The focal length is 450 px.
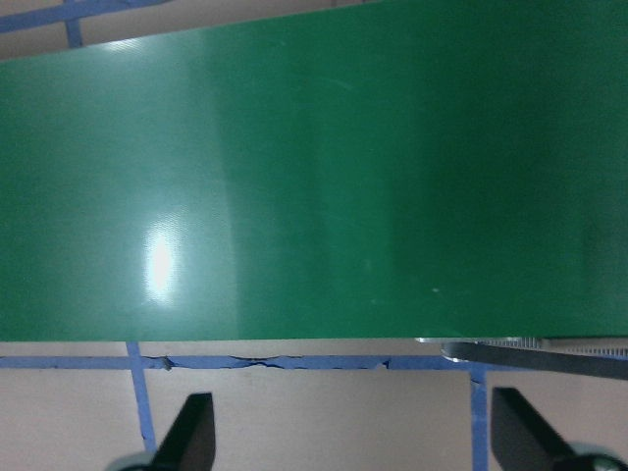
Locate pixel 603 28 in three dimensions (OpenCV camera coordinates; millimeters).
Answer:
(114, -82, 180)

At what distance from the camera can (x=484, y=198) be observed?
0.654 feet

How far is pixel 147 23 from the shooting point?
278 millimetres

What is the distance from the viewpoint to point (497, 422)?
5.55 inches

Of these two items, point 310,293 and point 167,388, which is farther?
point 167,388

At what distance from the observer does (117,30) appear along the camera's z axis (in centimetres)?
28.2

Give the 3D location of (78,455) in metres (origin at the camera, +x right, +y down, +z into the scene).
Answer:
(-0.191, 0.176, 0.359)

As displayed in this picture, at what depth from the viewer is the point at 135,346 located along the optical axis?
32.8 centimetres

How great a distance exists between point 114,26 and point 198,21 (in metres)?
0.056

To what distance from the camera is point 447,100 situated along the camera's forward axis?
7.65 inches

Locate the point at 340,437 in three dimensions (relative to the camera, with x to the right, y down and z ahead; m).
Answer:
(0.015, 0.140, 0.313)

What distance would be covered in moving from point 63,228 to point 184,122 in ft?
0.297

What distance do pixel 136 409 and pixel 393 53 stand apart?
1.001 ft

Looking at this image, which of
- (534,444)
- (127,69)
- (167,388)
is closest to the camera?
(534,444)

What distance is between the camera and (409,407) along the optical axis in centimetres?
30.0

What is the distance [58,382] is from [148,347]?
0.086m

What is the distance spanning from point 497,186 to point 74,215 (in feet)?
0.688

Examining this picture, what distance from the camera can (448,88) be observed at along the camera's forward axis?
0.634ft

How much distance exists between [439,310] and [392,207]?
53mm

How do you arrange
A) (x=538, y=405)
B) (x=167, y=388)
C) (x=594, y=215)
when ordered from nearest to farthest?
1. (x=594, y=215)
2. (x=538, y=405)
3. (x=167, y=388)

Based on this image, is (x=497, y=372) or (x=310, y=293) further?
(x=497, y=372)

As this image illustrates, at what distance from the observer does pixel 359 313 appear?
218 millimetres
